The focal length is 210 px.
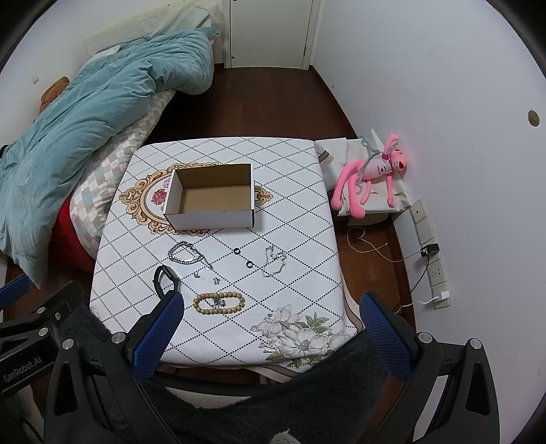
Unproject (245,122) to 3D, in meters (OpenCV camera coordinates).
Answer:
(-0.180, -0.747, 1.296)

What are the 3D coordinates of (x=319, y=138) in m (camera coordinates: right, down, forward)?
(0.320, -0.613, 1.270)

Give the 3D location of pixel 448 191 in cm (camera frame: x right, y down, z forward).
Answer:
(61.9, -14.2, 53.3)

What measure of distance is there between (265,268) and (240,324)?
121 millimetres

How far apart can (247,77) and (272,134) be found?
39.73 inches

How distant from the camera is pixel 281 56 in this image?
1688 mm

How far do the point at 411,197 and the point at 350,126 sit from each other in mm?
762

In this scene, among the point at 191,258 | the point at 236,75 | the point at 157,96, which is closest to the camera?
the point at 191,258

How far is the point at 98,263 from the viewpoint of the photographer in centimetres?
37.6

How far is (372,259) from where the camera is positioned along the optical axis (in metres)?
0.899

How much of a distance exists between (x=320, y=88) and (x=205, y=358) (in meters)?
2.146

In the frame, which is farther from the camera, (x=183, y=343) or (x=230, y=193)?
(x=230, y=193)

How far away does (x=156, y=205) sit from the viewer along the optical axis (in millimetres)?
456

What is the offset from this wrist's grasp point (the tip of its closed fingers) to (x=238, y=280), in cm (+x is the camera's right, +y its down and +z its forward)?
(-6.6, 5.8, 26.7)

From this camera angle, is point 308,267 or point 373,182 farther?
point 373,182

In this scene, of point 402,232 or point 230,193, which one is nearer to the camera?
point 230,193

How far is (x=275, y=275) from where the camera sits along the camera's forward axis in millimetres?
405

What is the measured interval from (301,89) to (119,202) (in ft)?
5.868

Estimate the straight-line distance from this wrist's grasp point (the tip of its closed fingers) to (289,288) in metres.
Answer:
0.278

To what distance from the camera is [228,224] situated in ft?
1.395

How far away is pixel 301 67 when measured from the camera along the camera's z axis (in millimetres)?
1818

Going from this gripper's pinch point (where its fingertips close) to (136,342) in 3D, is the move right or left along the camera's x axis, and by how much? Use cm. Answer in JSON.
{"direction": "left", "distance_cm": 5.4}

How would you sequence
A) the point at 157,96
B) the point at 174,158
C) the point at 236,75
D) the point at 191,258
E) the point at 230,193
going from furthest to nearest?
the point at 236,75, the point at 157,96, the point at 174,158, the point at 230,193, the point at 191,258

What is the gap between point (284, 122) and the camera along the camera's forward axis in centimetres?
132.1

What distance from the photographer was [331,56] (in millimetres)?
1270

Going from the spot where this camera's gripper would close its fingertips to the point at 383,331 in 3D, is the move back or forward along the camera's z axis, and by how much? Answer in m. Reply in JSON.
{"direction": "back", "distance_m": 0.050}

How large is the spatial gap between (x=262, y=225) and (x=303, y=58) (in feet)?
7.531
